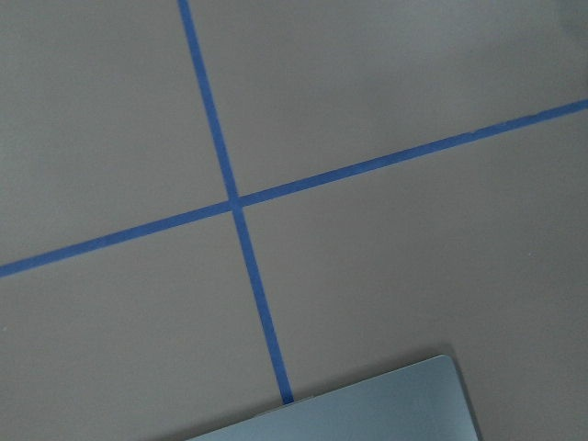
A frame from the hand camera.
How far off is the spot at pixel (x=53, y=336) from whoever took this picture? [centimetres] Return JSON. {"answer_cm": 37.0}
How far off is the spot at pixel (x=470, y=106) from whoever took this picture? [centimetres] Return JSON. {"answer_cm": 38.5}
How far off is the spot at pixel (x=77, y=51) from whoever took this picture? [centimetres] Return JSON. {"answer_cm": 38.1}
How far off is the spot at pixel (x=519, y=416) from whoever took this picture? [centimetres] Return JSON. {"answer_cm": 37.0}
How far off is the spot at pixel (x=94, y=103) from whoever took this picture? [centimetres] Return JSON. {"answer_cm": 37.9}
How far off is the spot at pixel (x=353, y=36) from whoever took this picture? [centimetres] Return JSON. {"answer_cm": 38.8}
